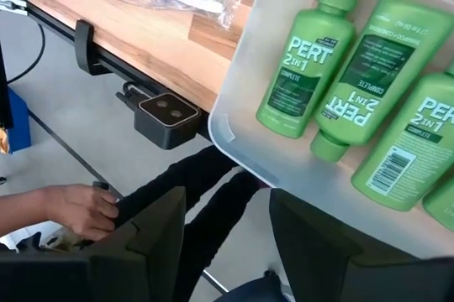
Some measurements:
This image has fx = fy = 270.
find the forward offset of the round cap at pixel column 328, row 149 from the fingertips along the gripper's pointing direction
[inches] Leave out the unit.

3.1

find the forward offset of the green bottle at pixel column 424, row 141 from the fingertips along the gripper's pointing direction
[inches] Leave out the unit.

1.8

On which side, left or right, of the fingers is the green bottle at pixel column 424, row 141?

right

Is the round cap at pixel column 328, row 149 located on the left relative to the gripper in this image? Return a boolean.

false

